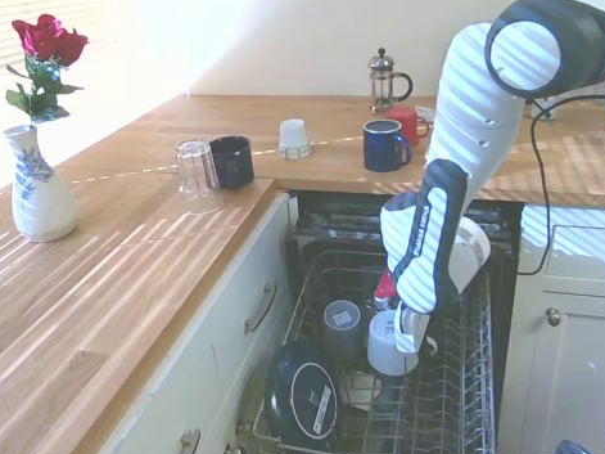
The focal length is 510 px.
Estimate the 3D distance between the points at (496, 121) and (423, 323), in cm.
42.2
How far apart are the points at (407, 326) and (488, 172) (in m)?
0.323
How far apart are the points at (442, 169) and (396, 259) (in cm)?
23.9
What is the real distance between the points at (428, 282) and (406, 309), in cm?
15.4
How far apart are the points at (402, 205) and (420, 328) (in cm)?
23.1
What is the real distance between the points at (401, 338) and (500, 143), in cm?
39.0
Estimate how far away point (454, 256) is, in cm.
70.5
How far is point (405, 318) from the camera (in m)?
0.854
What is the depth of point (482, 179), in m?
0.667
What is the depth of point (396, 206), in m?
0.837
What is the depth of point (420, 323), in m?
0.888
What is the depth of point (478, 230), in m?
0.803
